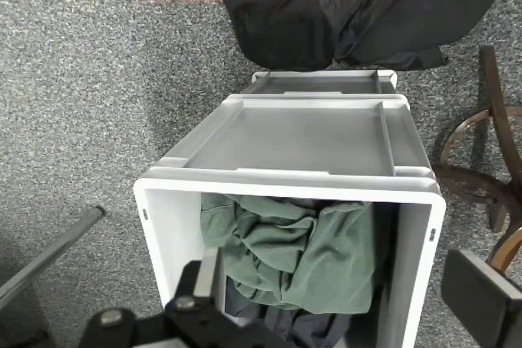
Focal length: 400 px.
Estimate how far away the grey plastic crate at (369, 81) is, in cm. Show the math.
Physical span ≈ 37.6 cm
Edge pixels: (252, 82), (395, 81)
Span in pixels = √((395 - 252)² + (82 - 81)²) = 143 px
Depth = focal length × physical span / span in pixels = 400 × 37.6 / 143 = 105.2 cm
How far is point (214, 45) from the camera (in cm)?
115.1
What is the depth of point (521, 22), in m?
0.97
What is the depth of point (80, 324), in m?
1.94
